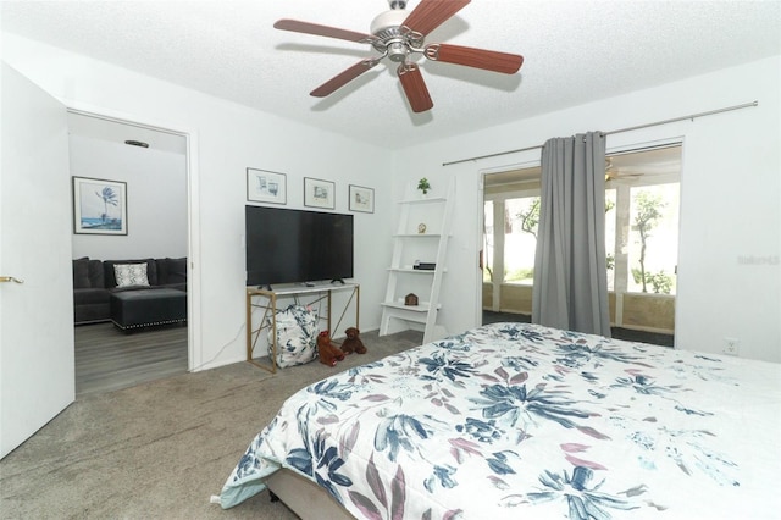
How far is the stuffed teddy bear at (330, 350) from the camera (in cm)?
336.3
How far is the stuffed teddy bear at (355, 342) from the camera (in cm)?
365.6
